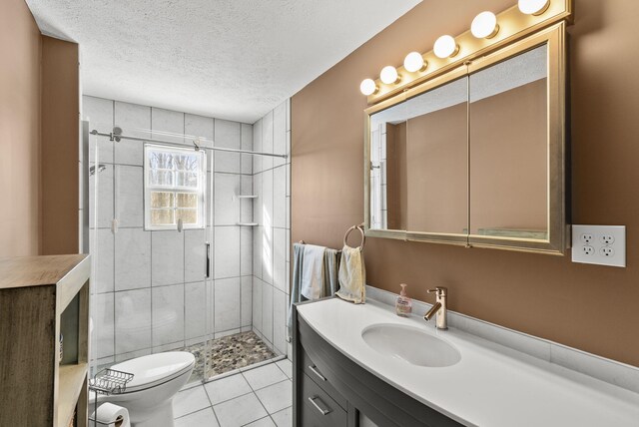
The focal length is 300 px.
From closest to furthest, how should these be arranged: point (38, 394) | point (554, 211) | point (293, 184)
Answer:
point (38, 394)
point (554, 211)
point (293, 184)

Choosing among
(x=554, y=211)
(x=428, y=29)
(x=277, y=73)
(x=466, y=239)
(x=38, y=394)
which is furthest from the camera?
(x=277, y=73)

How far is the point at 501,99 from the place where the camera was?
1079mm

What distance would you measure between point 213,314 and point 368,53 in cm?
251

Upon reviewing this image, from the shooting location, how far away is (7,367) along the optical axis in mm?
542

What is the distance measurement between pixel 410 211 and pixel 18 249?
1879 mm

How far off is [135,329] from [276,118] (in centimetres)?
217

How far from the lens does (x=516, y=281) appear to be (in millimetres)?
1063

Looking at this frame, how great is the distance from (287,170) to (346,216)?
38.5 inches

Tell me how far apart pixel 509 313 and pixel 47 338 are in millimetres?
1331

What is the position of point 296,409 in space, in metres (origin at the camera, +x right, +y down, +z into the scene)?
(-0.12, 0.98, 1.48)

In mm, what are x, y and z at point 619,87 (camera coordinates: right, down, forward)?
(860, -362, 846)

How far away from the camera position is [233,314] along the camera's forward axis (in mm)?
3215

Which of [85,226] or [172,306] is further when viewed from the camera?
[172,306]

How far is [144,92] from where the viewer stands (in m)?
2.51

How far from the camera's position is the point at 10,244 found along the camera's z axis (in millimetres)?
1315

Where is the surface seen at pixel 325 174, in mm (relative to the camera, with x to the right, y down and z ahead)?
(47, -284, 2123)

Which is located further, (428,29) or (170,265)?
(170,265)

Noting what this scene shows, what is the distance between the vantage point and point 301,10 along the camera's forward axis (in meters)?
1.51

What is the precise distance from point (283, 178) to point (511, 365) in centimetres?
218

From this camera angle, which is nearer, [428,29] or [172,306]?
[428,29]

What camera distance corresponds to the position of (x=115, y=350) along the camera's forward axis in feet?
7.17

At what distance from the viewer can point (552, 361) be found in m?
0.96
